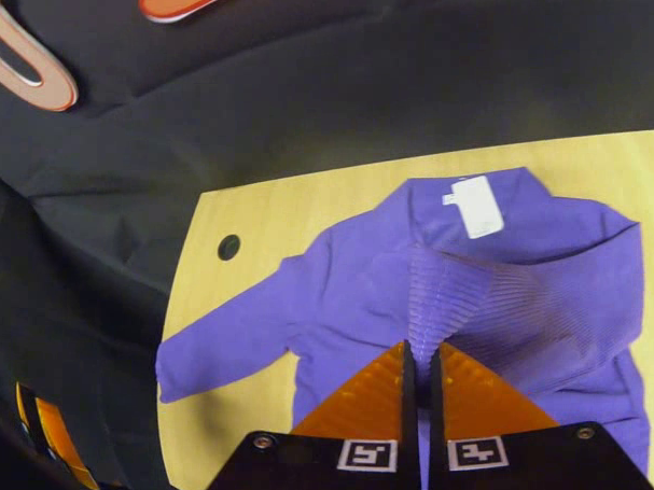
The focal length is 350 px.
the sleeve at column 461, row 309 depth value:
15 cm
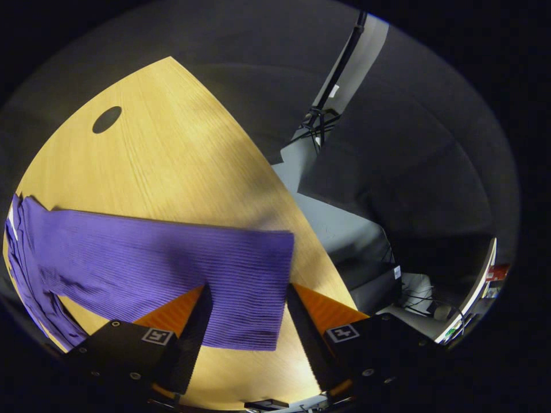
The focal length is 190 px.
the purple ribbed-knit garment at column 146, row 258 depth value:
13 cm
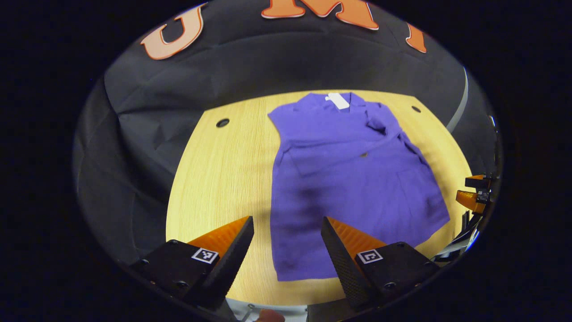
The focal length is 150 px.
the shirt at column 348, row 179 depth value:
30 cm
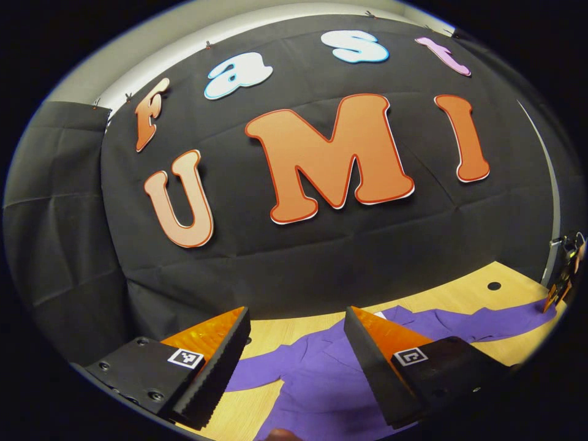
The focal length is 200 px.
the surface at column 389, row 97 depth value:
38 cm
